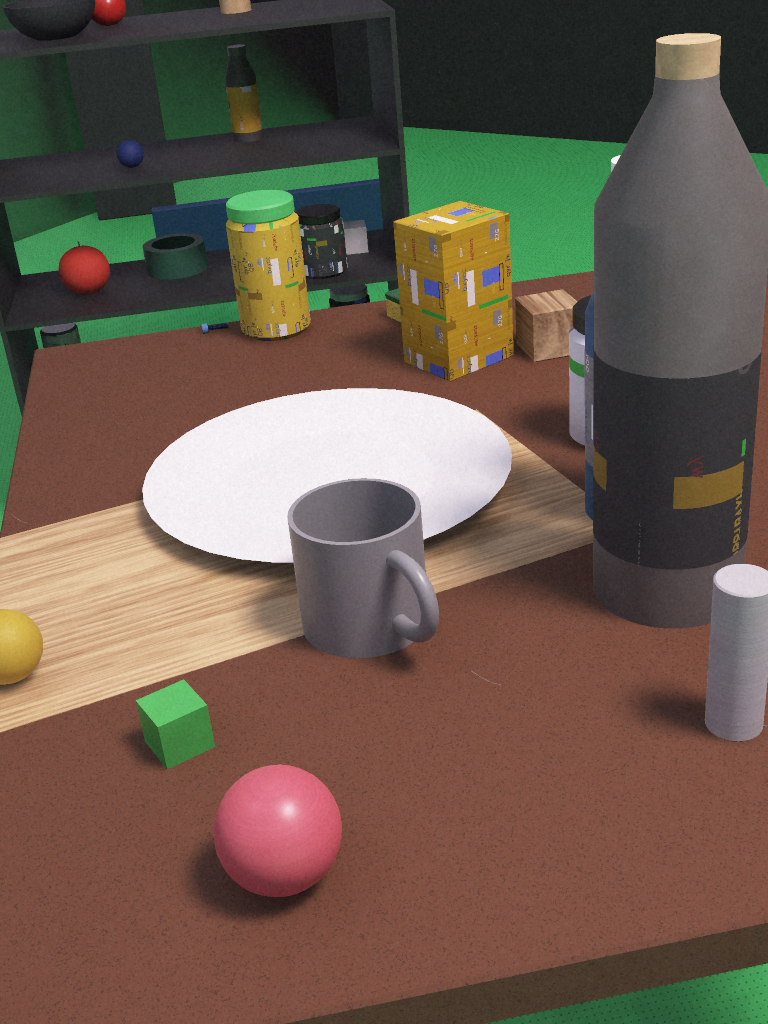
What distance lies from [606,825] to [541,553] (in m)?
0.241

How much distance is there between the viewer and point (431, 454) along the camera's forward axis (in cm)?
89.7

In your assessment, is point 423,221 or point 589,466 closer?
point 589,466

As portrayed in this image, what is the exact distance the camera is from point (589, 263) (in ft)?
10.665

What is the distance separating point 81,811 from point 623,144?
13.527 ft

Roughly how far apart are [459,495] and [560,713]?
22.4 cm

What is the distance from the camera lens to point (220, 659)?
27.74 inches

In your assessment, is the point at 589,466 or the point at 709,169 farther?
the point at 589,466

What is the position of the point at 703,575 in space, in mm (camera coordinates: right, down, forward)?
(178, 35, 679)

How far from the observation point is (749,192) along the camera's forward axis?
0.588 metres

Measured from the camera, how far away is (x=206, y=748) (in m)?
0.635

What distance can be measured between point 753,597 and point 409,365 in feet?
1.781

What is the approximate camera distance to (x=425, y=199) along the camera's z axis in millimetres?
3922

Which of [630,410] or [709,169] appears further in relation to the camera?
[630,410]

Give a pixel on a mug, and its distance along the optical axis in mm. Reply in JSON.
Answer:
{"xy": [365, 575], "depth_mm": 667}

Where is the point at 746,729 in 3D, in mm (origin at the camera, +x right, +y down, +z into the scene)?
(179, 108, 604)

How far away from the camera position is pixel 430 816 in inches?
22.87

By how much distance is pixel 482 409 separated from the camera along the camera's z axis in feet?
3.182

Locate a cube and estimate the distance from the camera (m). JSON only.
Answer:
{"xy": [175, 723], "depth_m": 0.617}
